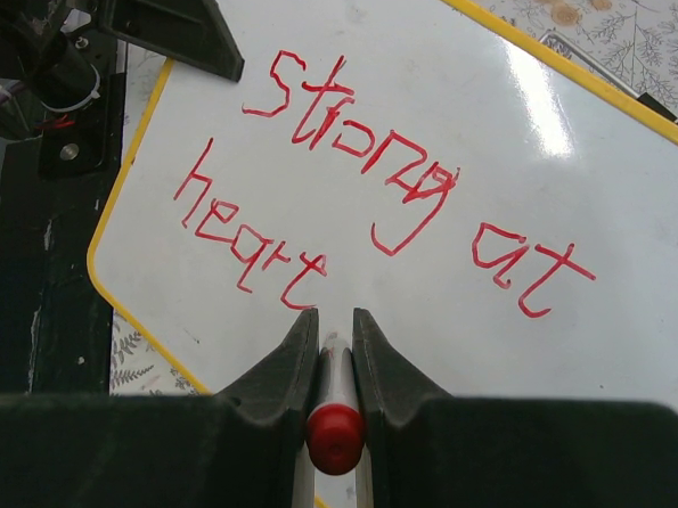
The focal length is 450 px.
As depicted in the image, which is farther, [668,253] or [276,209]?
[276,209]

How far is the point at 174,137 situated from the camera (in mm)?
278

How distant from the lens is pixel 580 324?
205 mm

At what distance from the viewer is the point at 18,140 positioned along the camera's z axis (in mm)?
470

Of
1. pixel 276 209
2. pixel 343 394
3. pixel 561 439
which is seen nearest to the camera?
pixel 561 439

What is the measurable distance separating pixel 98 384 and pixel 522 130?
0.359 metres

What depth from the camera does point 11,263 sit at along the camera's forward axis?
41.3cm

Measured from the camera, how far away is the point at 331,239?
0.817ft

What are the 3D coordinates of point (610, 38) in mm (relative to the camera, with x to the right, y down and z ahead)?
(267, -212, 436)

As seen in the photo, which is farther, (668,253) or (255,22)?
(255,22)

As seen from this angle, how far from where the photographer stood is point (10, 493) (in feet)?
0.097

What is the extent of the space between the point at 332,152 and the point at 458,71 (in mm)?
74

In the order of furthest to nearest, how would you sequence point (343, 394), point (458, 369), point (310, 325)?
1. point (458, 369)
2. point (310, 325)
3. point (343, 394)

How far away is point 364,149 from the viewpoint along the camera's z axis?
9.24 inches

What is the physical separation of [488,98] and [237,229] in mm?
156

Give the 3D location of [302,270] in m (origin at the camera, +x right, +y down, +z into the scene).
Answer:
(-0.021, 0.010, 0.258)

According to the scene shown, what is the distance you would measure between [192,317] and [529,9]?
1.474 ft

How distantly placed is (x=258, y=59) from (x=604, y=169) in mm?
185

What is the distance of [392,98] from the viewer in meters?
0.225

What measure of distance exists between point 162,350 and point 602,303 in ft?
0.872

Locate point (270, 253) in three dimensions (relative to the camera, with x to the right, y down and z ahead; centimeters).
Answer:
(-4.0, 0.0, 26.5)

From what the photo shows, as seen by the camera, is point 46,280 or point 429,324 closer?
point 429,324

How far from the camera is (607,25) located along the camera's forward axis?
1.453 feet
